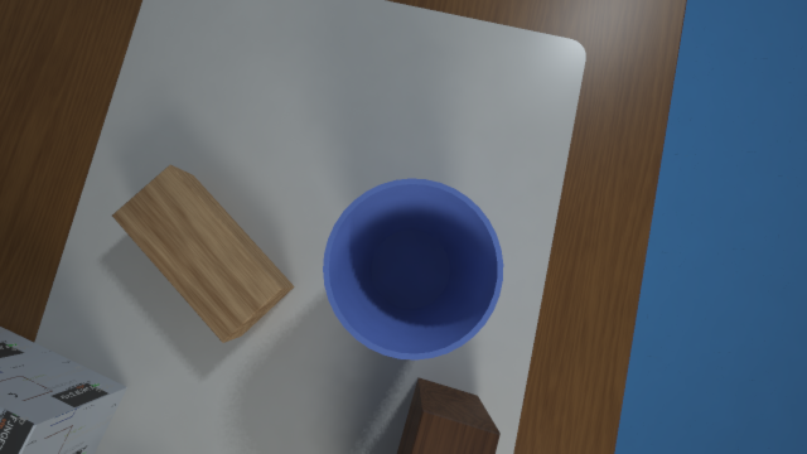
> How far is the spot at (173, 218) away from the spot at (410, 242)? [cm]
16.5
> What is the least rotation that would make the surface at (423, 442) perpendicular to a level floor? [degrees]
89
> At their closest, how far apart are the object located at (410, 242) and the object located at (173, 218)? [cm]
5.0
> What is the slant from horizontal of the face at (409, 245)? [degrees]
0
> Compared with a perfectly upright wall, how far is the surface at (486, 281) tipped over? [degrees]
8
